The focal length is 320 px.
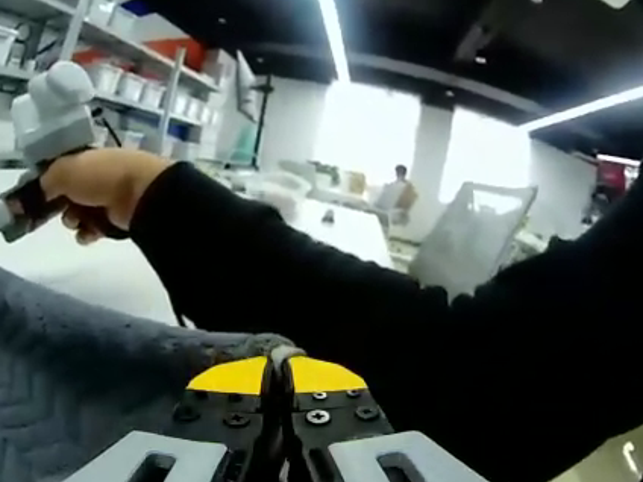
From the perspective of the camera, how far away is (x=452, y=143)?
196.24 inches

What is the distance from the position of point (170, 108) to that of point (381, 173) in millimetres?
3442

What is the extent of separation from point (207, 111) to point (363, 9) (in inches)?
97.24

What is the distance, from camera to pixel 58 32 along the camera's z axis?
158.4 centimetres

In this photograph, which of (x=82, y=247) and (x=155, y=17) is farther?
(x=155, y=17)

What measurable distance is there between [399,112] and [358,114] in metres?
0.716

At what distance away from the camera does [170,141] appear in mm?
3414

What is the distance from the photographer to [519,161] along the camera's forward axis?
15.691 feet

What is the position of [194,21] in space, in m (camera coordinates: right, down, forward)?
(-1.594, -2.918, 3.312)

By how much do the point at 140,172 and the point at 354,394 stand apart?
0.188 meters

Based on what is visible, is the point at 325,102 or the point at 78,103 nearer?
the point at 78,103

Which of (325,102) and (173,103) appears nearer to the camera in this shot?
(173,103)

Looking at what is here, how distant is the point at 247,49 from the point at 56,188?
5.106 metres

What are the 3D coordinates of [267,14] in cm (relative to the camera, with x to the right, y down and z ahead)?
(-57.0, -278.6, 321.8)

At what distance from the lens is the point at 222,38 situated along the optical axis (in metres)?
3.889

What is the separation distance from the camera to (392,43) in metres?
3.741

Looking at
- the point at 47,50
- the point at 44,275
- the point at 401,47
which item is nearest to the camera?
the point at 44,275

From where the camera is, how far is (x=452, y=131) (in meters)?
4.969

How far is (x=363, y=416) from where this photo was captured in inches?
2.86

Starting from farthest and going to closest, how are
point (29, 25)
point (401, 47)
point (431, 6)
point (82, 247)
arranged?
point (401, 47), point (431, 6), point (29, 25), point (82, 247)

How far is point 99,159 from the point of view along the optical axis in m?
0.178

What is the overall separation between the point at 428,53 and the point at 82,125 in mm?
4743

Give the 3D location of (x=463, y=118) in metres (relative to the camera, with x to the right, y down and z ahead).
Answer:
(2.521, -2.020, 4.904)
